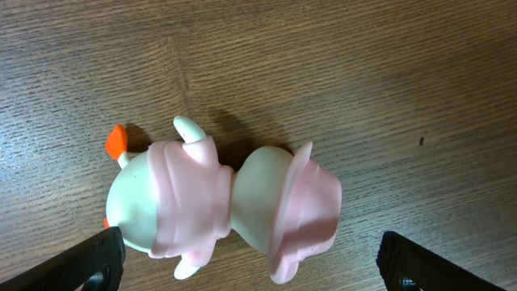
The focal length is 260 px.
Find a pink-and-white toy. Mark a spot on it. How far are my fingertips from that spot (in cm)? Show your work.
Where the fingertips would meet: pixel (255, 240), depth ≈ 9.5 cm
Pink-and-white toy: pixel (180, 198), depth ≈ 10.8 cm
Ahead = object depth - fingertip depth = 10.8 - 9.5 = 1.3 cm
Right of the fingertips ≈ -3.1 cm
Down from the fingertips ≈ -1.3 cm
Straight-line distance = √(ahead² + right² + down²) = √(1.3² + (-3.1)² + (-1.3)²) = 3.6 cm
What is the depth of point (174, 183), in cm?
10.8
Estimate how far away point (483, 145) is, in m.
0.173
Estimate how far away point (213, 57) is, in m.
0.144
